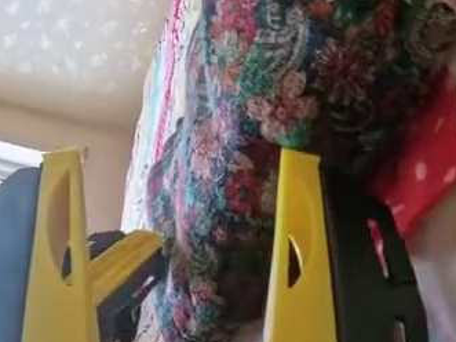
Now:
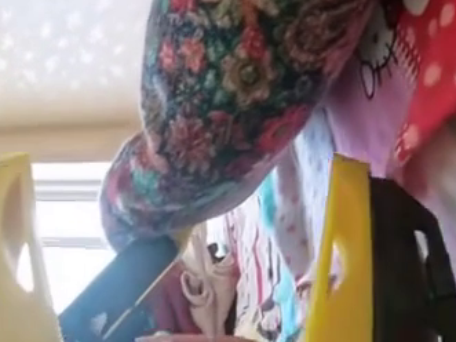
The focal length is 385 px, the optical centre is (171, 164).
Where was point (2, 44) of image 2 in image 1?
out of view
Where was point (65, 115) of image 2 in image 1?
[8, 93]
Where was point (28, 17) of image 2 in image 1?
out of view
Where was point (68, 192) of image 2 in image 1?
out of view
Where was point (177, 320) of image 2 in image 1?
hidden
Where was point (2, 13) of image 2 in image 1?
out of view
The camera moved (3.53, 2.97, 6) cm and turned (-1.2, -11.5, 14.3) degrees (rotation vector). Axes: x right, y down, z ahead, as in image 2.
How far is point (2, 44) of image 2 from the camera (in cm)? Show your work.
In image 1: out of view, so can't triangulate
Estimated depth: about 206.1 cm
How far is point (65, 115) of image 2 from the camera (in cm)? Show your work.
In image 1: (8, 93)
Lens distortion: too large to triangulate
Estimated depth: about 251.6 cm
